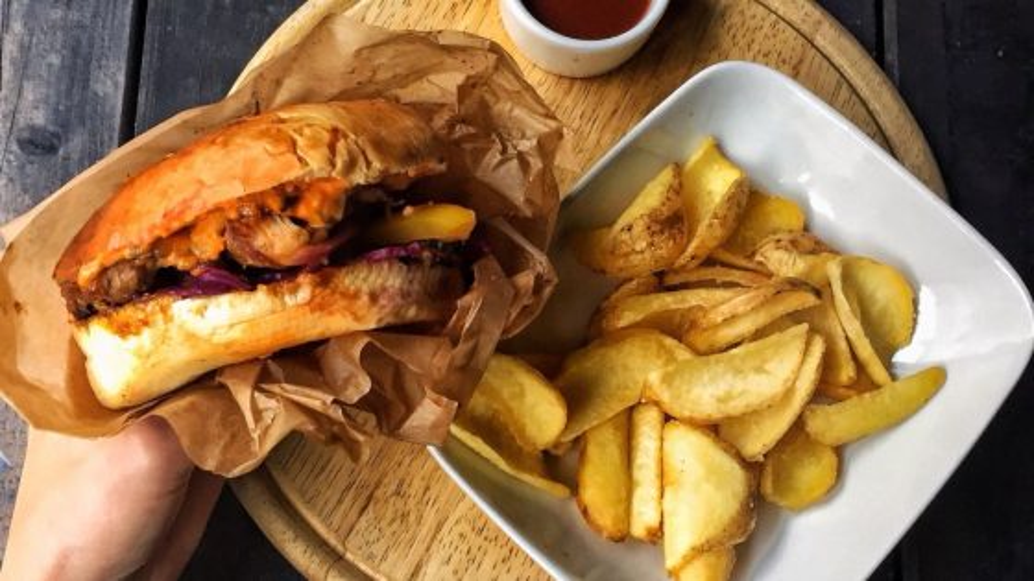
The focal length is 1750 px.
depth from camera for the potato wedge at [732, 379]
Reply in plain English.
From the lens, the potato wedge at [732, 379] is about 556 mm away.
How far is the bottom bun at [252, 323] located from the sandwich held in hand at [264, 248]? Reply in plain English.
The bottom bun at [252, 323] and the sandwich held in hand at [264, 248] are 23 mm apart.
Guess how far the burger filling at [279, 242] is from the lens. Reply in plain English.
Seen from the camera, the burger filling at [279, 242] lies at a depth of 499 mm.
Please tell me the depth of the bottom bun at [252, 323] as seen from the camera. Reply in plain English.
From the lens, the bottom bun at [252, 323] is about 505 mm away.
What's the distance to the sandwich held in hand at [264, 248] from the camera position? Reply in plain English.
Measured from the camera, the sandwich held in hand at [264, 248] is 500 mm away.
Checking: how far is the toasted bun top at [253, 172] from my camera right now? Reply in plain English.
The estimated depth of the toasted bun top at [253, 172] from the camera is 497 mm.
